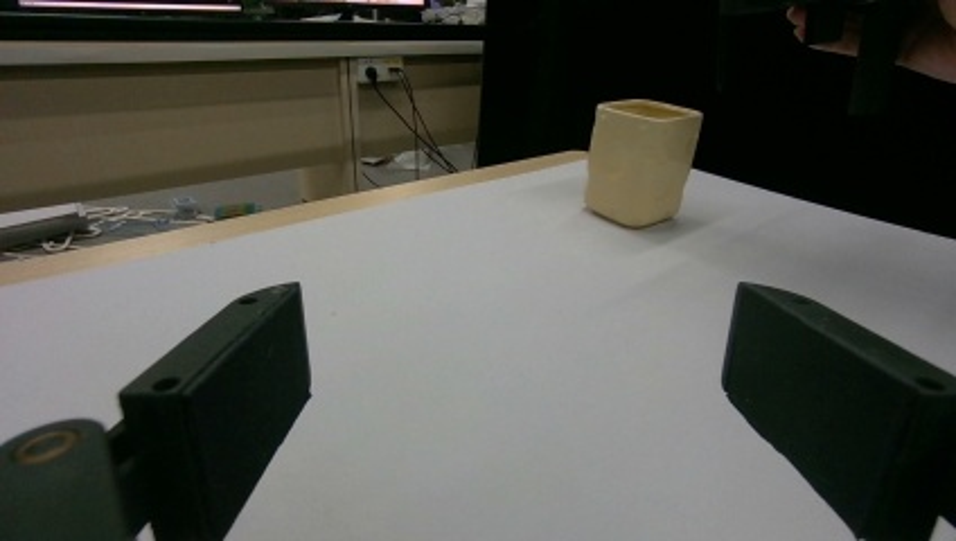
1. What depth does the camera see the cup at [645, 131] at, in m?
Maybe 0.445 meters.
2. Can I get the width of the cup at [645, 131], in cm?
It's about 9.9 centimeters across.
